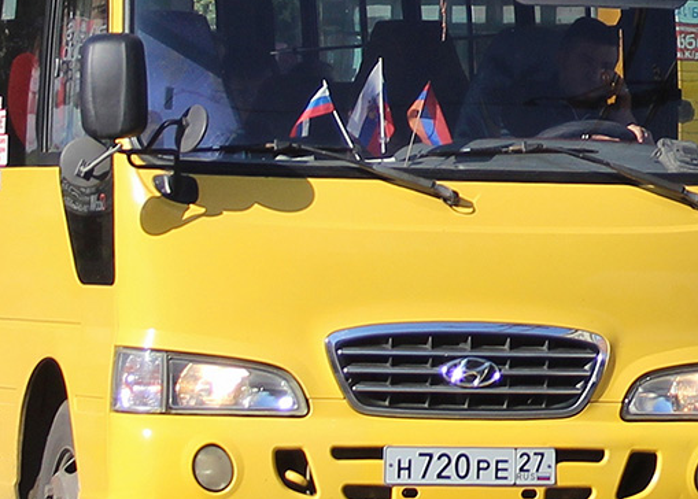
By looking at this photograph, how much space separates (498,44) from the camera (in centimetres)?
843

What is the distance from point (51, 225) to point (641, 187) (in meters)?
1.78

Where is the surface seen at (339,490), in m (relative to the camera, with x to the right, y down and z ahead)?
(-0.03, 0.66, 7.98)

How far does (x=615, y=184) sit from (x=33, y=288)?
1.84 meters

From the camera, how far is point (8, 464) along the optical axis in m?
9.10

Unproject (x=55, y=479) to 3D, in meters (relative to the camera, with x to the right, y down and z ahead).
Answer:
(-0.88, 0.69, 8.75)

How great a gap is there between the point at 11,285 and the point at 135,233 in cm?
117

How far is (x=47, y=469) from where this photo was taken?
345 inches

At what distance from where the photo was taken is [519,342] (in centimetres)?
815

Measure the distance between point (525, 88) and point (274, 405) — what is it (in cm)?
122

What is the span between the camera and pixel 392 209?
813 centimetres

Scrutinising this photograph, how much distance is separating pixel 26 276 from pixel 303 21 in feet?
4.33

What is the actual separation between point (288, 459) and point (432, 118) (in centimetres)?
108

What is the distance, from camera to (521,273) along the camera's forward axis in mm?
8164

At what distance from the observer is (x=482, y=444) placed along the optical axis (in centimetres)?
806

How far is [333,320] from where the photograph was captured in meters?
8.05

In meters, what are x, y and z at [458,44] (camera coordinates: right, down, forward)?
(0.32, -0.59, 8.40)

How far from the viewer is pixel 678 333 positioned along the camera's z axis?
8.32 meters
